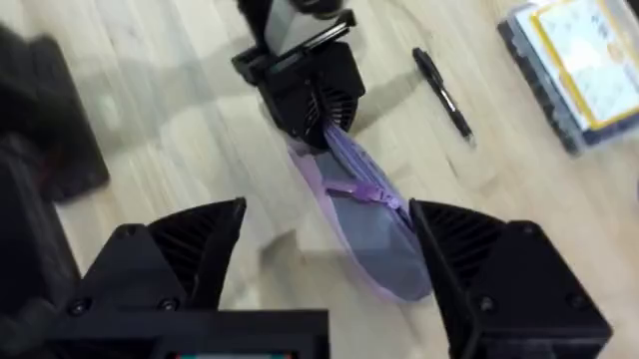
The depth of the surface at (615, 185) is 44.4cm.
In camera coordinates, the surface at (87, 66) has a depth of 45.5cm.
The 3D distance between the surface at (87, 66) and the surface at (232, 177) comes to 23.1cm.
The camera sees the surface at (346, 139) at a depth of 35.5cm.
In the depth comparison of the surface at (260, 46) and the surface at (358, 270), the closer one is the surface at (260, 46).
